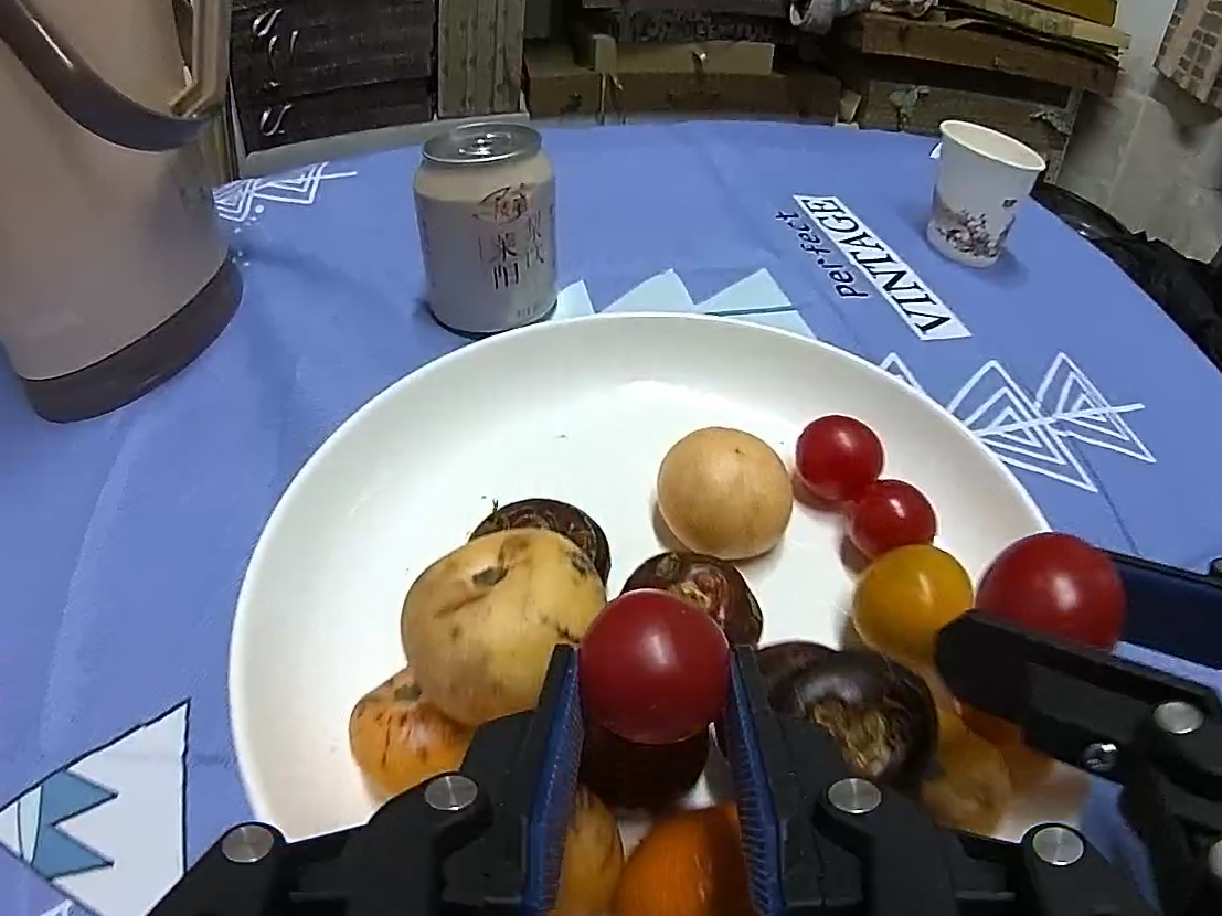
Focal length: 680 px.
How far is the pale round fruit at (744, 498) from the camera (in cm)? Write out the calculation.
Physical size ~ 4.5 cm
Edges: (657, 476), (792, 511)
Apparent size = sqrt((792 - 657)**2 + (511 - 476)**2) = 139 px
Depth = focal length * physical size / apparent size = 680 * 4.5 / 139 = 22.0 cm
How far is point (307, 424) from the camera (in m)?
0.27
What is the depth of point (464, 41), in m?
1.00
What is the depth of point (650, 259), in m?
0.37
